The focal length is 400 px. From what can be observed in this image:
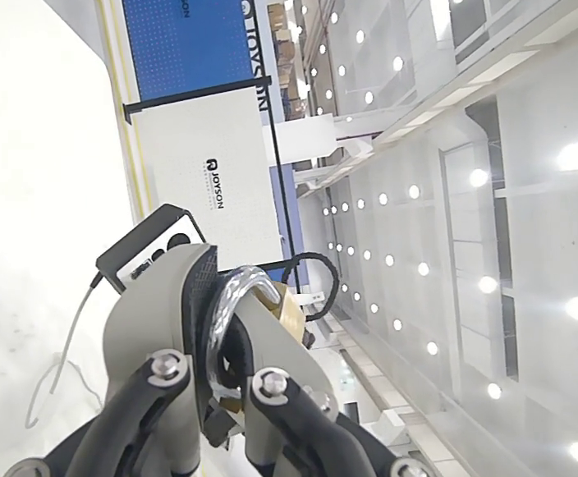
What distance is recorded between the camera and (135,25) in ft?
9.66

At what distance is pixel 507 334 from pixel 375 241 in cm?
378.4

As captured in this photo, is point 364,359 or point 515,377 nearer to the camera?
point 515,377

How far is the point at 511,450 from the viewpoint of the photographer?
25.257 feet

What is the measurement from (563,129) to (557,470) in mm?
5677

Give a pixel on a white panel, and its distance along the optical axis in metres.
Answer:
(204, 163), 3.057 metres

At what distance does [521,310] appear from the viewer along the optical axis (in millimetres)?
7513

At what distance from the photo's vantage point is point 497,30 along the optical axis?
719.5cm

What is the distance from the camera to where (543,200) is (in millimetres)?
6995

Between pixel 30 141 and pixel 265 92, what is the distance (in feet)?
9.35

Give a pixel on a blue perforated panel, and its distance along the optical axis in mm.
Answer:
(174, 9), 2960 mm

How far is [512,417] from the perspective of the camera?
767.7 centimetres

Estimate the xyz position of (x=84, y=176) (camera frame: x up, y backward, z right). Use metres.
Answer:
(0.086, -0.508, -0.275)

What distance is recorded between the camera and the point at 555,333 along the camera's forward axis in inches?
270.73

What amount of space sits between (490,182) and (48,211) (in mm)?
8624

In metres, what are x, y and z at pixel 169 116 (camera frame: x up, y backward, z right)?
(0.929, -3.014, -0.910)

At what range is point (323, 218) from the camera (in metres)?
11.18

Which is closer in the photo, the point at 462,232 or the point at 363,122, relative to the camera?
the point at 462,232

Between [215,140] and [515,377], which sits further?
[515,377]
